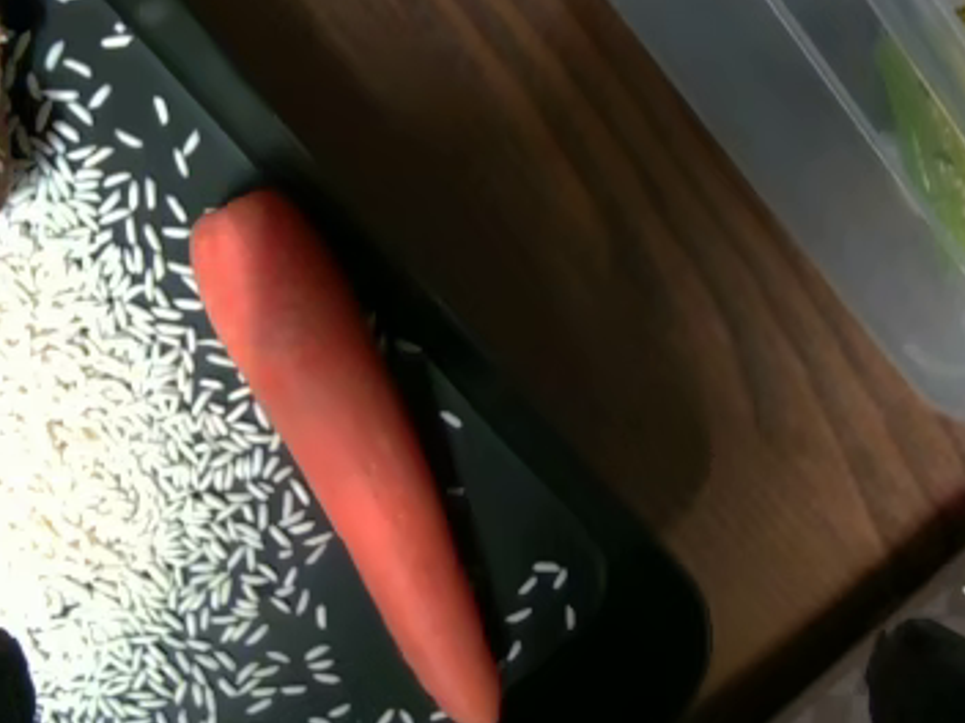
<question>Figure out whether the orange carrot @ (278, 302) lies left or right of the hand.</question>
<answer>left</answer>
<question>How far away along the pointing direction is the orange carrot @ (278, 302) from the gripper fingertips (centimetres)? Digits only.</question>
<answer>9.7</answer>
